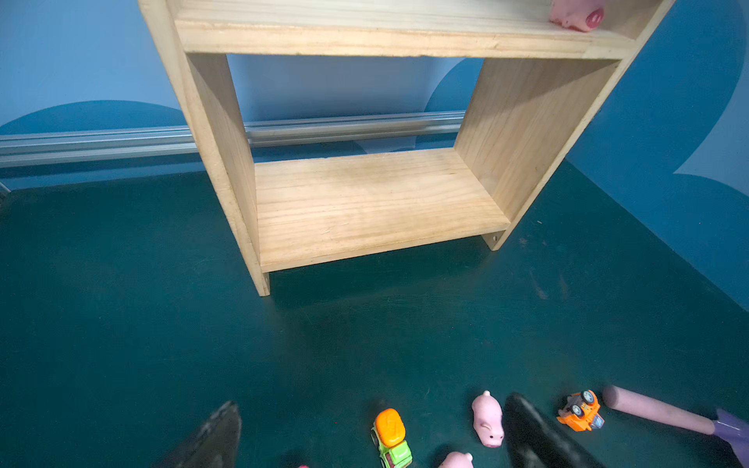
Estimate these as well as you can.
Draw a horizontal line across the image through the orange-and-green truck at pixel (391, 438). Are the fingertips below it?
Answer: no
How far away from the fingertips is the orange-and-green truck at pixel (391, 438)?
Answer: 0.198 metres
